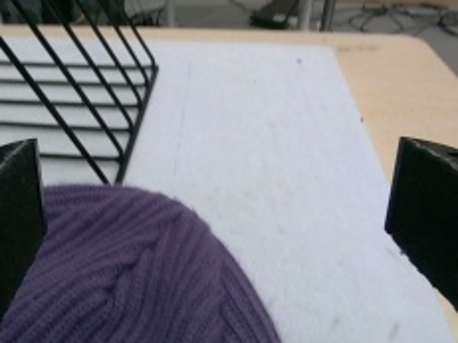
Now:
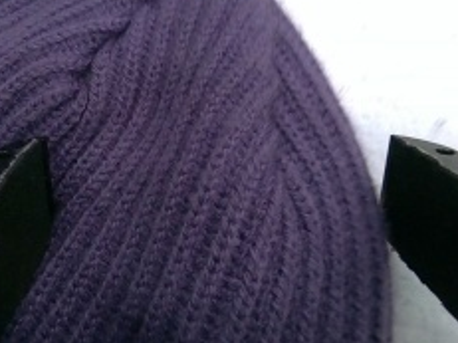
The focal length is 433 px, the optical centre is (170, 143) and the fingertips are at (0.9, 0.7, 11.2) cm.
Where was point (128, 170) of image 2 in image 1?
out of view
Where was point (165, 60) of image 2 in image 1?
[159, 281]
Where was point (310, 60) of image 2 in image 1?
[244, 280]
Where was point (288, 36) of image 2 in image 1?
[231, 266]
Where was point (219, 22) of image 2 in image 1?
[189, 258]
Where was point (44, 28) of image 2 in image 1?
[89, 262]
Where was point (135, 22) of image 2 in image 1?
[142, 258]
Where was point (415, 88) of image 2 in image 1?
[318, 297]
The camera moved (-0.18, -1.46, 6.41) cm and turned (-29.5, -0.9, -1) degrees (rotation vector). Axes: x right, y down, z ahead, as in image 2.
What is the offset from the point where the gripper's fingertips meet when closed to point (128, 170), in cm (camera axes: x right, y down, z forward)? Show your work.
In image 1: out of view, so can't triangulate
Depth by eye ~ 9.2 cm
Right of the camera = (x - centre x) * depth / focal length = (128 - 170) * 9.2 / 433 = -0.9 cm
Down from the camera = (y - centre y) * depth / focal length = (170 - 143) * 9.2 / 433 = 0.6 cm
From the fingertips = (right, down, depth) - fingertips = (-0.9, 0.6, 9.2) - (0.9, 0.7, 11.2) = (-1.8, -0.1, -2.0) cm
Would closing now pinch that exact spot? yes
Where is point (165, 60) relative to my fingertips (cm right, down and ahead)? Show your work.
In image 1: (159, 281)
Lens distortion: small
With the camera's turn undone = (159, 281) rotated by (29.5, 0.9, 1) degrees = (166, 52)
Parallax in y = 52 - 60 = -8 px, too small to triangulate
Depth by eye ~ 10.2 cm
Right of the camera = (x - centre x) * depth / focal length = (165 - 170) * 10.2 / 433 = -0.1 cm
Down from the camera = (y - centre y) * depth / focal length = (60 - 143) * 10.2 / 433 = -2.0 cm
From the fingertips = (right, down, depth) - fingertips = (-0.1, -2.0, 10.2) - (0.9, 0.7, 11.2) = (-1.0, -2.7, -1.0) cm
Would closing now pinch that exact spot? no
